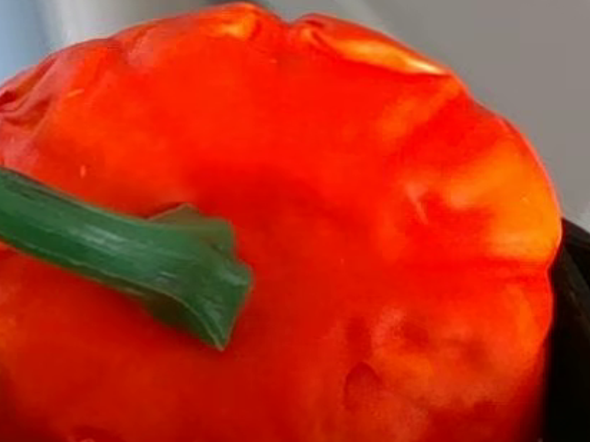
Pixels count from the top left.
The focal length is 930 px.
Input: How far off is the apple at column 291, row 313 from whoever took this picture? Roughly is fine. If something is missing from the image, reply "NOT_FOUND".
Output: NOT_FOUND
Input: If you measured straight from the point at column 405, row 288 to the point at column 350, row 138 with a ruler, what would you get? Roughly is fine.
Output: ~16 millimetres
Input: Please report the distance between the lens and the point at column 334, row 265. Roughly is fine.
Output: ~88 millimetres
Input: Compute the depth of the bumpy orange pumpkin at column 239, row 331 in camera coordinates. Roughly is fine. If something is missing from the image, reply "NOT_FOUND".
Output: ~85 millimetres
